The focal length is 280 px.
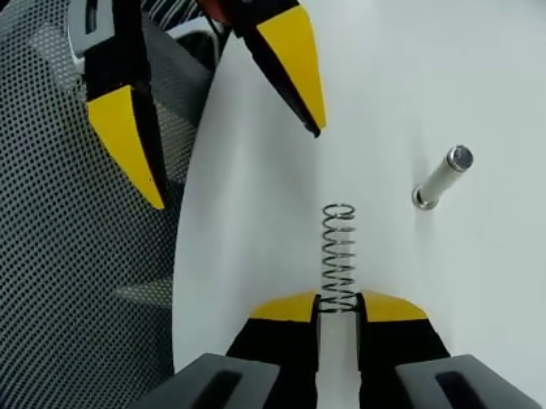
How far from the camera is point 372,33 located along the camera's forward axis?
0.196 meters

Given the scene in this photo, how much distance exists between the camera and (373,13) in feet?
0.668

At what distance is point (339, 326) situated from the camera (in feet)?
0.458

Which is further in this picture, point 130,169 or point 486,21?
point 486,21

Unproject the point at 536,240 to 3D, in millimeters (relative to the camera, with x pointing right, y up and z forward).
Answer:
(168, -31, 119)

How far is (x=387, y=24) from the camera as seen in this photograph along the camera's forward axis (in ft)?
0.643

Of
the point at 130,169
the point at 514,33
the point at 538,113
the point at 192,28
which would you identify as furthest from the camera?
the point at 192,28

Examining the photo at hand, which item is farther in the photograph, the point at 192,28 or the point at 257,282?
the point at 192,28

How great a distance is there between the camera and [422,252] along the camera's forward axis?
0.140 meters

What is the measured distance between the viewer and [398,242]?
145 mm

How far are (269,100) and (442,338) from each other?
0.196 m

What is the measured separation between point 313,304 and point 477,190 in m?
0.127

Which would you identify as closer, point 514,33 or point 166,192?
point 166,192

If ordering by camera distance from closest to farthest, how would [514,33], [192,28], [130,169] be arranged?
[130,169] < [514,33] < [192,28]

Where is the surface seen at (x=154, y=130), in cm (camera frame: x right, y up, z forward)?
(-5.0, 2.9, 10.5)

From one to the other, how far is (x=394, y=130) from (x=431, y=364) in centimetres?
15.1

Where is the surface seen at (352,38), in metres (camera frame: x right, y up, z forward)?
(0.063, 0.142, 0.198)

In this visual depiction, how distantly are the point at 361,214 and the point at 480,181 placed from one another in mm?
84

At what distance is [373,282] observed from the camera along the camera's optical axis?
0.142 metres

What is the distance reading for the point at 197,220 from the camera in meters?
0.179

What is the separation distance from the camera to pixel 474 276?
12.6 centimetres

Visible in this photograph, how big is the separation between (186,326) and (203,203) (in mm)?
82

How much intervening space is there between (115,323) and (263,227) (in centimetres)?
12.8
